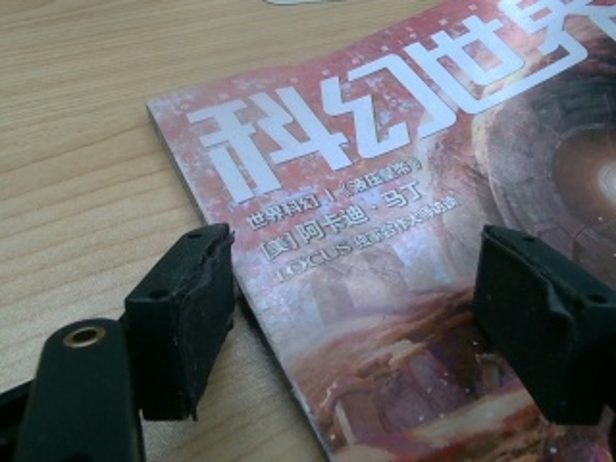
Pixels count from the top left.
camera depth of the surface at [128, 35]: 17 cm.
nearest pick (the surface at [162, 276], the surface at [414, 197]): The surface at [162, 276].
range to the magazine seen at [443, 164]: 12 cm.
